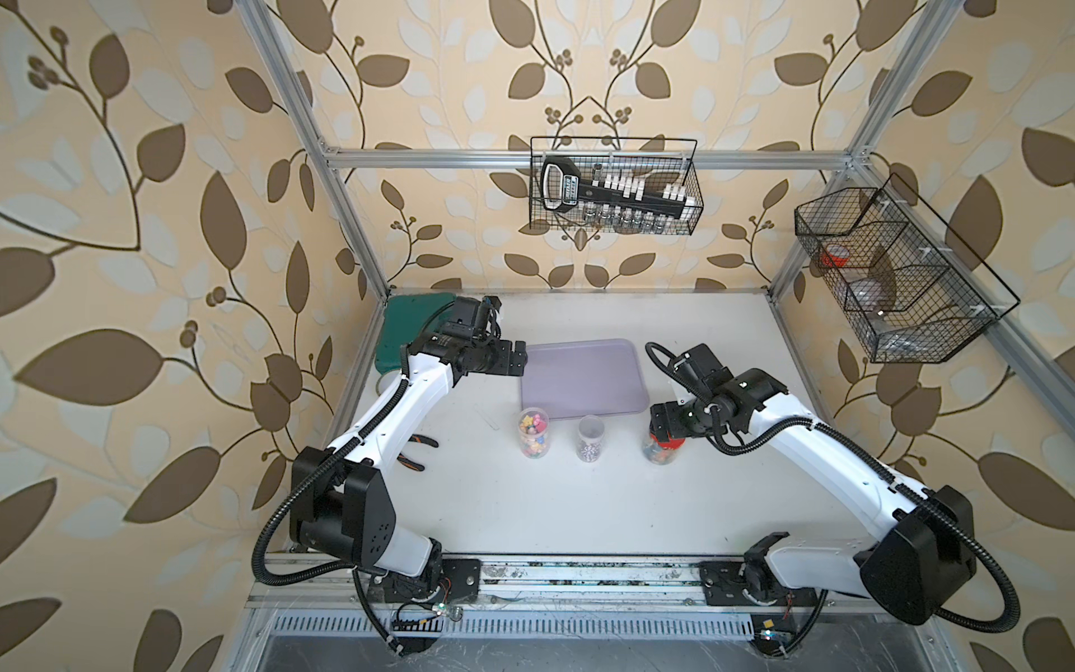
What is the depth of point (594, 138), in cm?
91.5
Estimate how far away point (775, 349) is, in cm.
110.2
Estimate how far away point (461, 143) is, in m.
0.924
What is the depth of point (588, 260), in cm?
118.3
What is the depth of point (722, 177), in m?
0.986
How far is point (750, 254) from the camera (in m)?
1.163
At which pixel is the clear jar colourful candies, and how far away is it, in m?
(533, 422), 0.867 m
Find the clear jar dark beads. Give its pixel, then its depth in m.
(590, 432), 0.865 m
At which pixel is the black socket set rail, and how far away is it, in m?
(610, 201), 0.868 m
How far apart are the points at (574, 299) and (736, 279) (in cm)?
49.0
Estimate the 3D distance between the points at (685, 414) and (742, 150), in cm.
62.6
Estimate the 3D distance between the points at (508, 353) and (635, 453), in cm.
38.3
